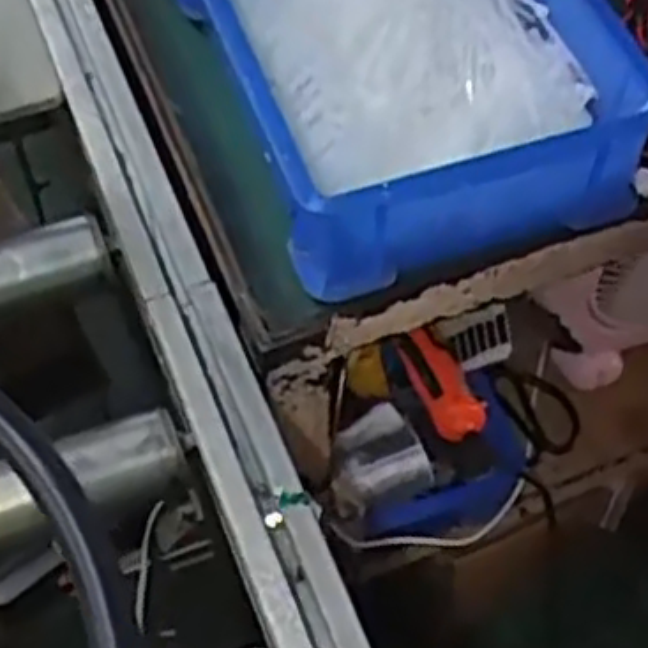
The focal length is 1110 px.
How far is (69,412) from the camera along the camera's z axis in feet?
3.857

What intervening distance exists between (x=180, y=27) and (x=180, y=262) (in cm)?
17.6

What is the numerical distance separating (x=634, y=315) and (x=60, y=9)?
54.0 centimetres

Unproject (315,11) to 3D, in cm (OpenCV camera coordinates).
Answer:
(-0.5, -18.6, 68.3)

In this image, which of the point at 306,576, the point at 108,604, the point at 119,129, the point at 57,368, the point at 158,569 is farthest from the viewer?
the point at 57,368

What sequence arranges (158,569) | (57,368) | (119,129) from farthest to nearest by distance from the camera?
(57,368)
(158,569)
(119,129)

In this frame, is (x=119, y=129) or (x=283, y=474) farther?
(x=119, y=129)

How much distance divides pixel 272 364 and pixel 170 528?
0.274m

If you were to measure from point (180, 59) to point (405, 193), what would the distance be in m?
0.246

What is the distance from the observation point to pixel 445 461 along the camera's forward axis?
0.936 m

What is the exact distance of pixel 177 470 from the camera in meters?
0.596

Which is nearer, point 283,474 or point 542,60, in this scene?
point 283,474

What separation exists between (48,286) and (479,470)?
0.414 m

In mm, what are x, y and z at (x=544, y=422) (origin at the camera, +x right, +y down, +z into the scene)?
(202, 91, 1002)

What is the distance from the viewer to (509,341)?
92.1cm

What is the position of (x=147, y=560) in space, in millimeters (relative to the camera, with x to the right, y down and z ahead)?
(-133, 178, 832)

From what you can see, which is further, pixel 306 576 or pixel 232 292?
pixel 232 292

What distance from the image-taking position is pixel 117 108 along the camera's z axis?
73.5 centimetres

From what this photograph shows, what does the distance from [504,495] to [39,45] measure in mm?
490

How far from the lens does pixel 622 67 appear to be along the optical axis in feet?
1.975

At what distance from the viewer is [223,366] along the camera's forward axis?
1.982 feet

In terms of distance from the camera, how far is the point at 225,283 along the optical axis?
63.2 centimetres

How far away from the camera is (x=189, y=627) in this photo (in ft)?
2.750
